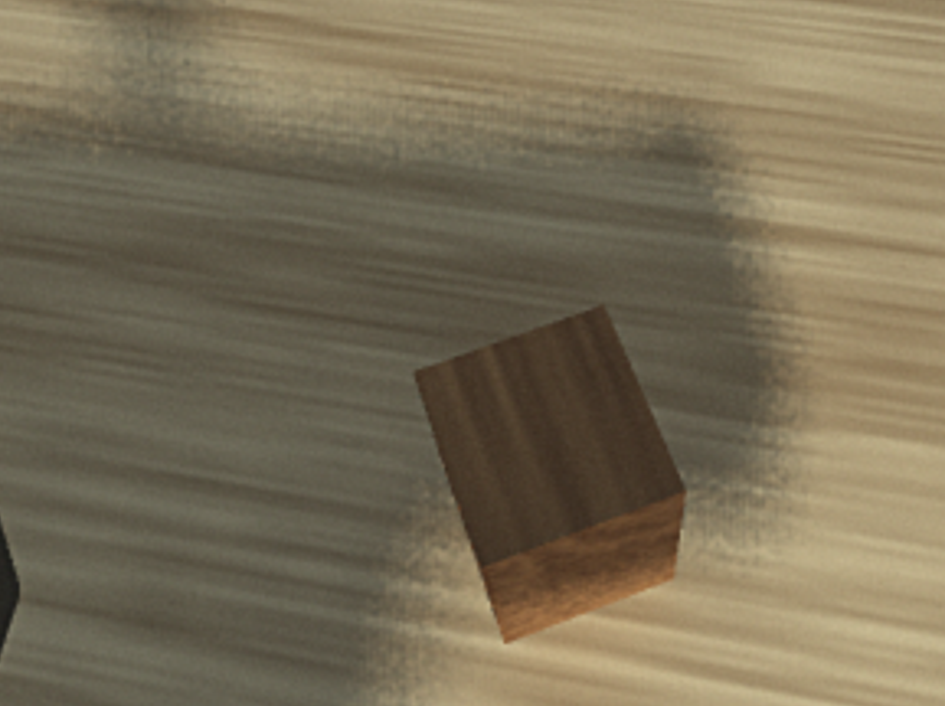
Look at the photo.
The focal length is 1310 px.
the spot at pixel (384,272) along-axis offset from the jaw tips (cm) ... 12.6
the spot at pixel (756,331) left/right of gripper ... right
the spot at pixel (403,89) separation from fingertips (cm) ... 17.2
